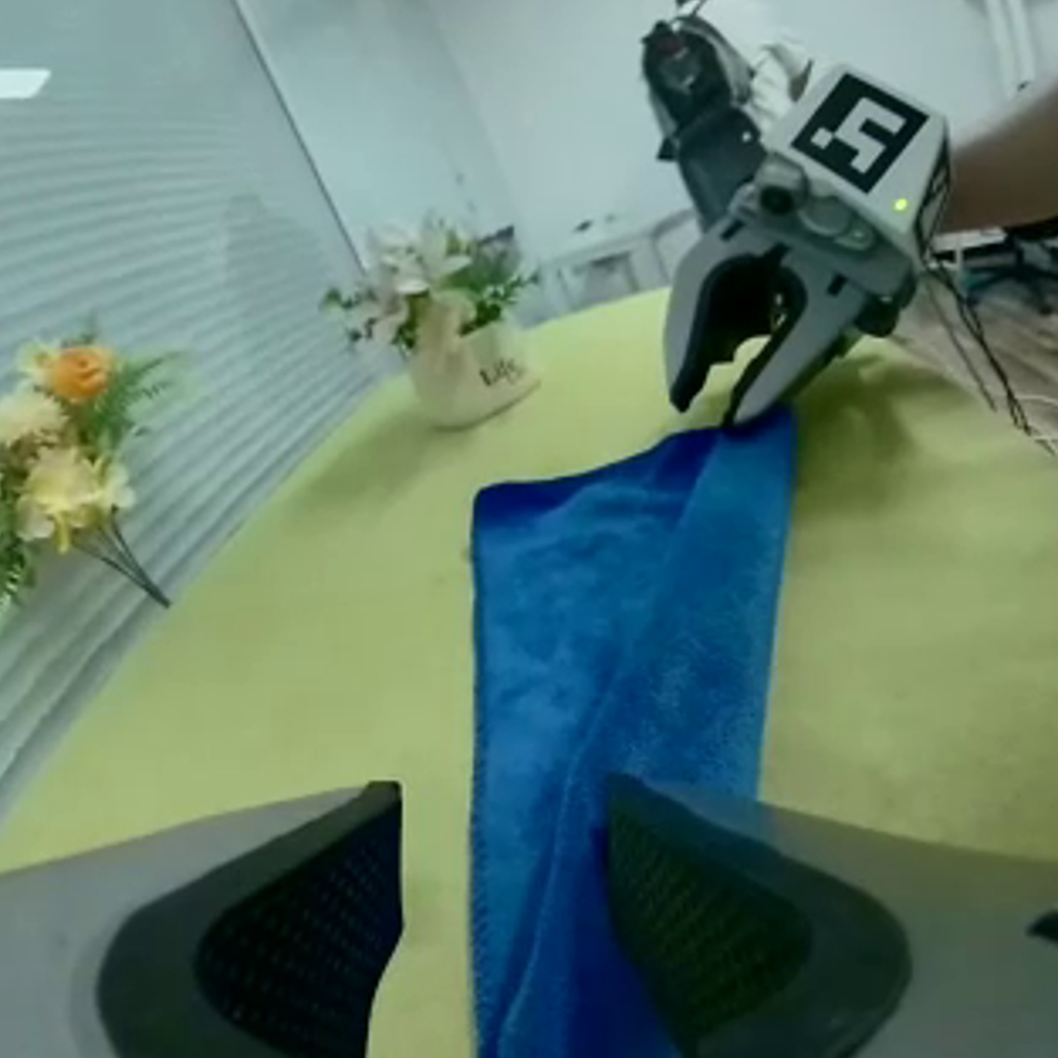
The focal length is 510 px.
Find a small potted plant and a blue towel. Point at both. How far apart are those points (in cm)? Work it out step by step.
Small potted plant: pixel (437, 299), depth ≈ 38.4 cm
Blue towel: pixel (627, 586), depth ≈ 21.3 cm
Difference in the image plane ≈ 23.2 cm
Depth difference = 38.4 − 21.3 = 17.1 cm
Distance = √(difference in the image plane² + depth difference²) = √(23.2² + 17.1²) = 28.8 cm
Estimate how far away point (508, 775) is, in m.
0.159
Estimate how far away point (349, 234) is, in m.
0.839
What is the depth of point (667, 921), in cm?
6.9
